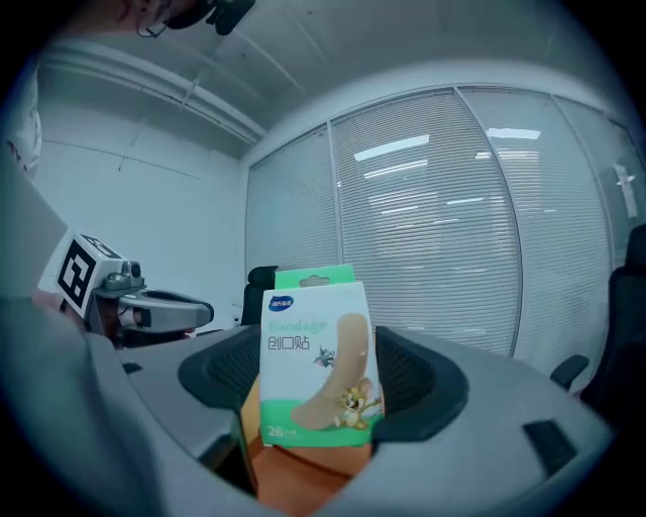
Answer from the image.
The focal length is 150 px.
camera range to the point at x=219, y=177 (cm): 153.1
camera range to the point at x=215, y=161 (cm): 147.0
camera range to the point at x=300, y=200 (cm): 121.9
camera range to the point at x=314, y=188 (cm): 115.4
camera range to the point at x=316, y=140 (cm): 116.9
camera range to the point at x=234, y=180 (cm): 171.0
